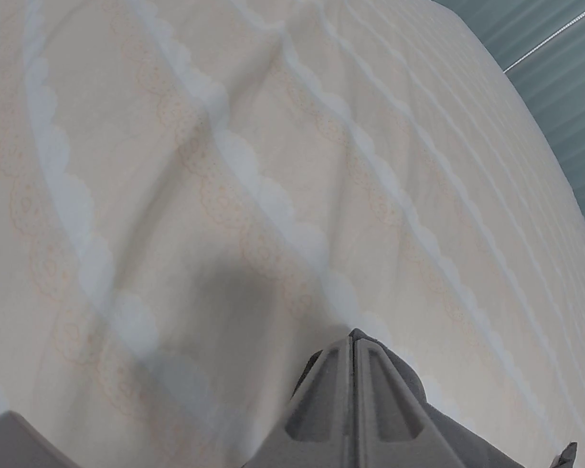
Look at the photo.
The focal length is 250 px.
Q1. Next: pixel <328, 204> or pixel <497, 154>, which is closer to the camera?
A1. pixel <328, 204>

Q2. Tell which is farther away: pixel <322, 272> or pixel <314, 386>.
A2. pixel <322, 272>

Q3. Compute the depth of pixel <569, 172> in camera coordinates. Use m. Just the number.
A3. 0.777

Q4. In this picture, how far from the camera is pixel <279, 280> (m)? Just the number.
A4. 0.111

